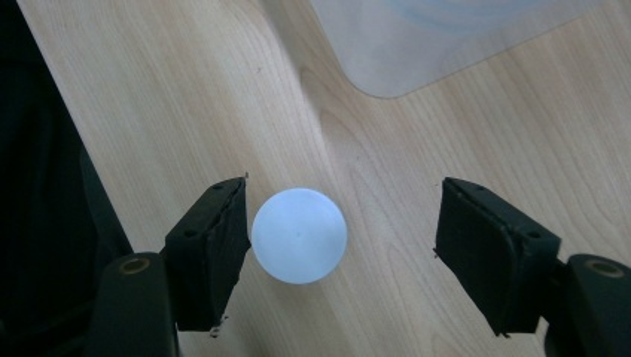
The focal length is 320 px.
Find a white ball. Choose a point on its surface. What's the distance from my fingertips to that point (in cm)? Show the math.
Where the fingertips would meet: at (340, 197), depth ≈ 11.2 cm
White ball: at (298, 228), depth ≈ 13.9 cm
Forward = object depth − fingertip depth = 13.9 − 11.2 = 2.7 cm
Right of the fingertips ≈ -1.6 cm
Down from the fingertips ≈ 1.5 cm
Straight-line distance = √(forward² + right² + down²) = √(2.7² + (-1.6)² + 1.5²) = 3.5 cm
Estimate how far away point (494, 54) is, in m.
0.199
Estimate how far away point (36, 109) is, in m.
0.223
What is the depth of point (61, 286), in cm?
24.2
